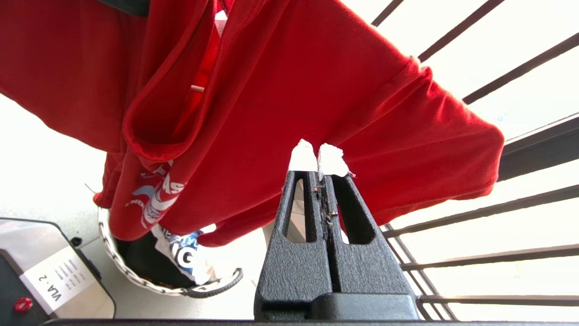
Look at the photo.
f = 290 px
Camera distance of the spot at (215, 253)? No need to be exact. 65 cm
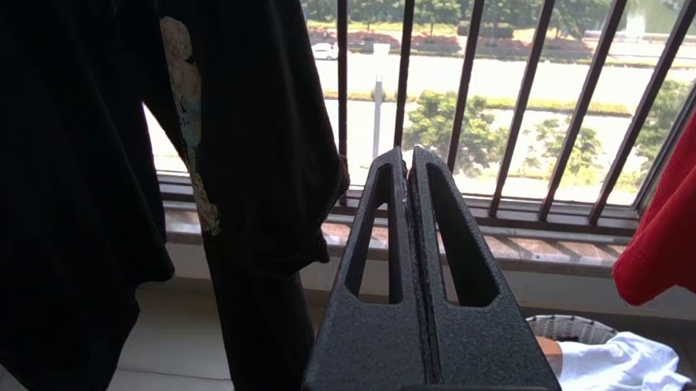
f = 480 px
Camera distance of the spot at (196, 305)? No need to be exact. 145 cm
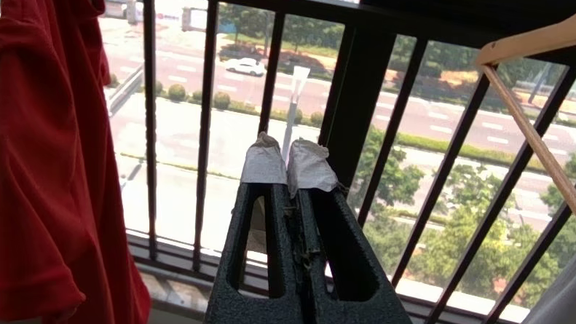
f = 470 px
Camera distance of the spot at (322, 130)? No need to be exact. 99 cm
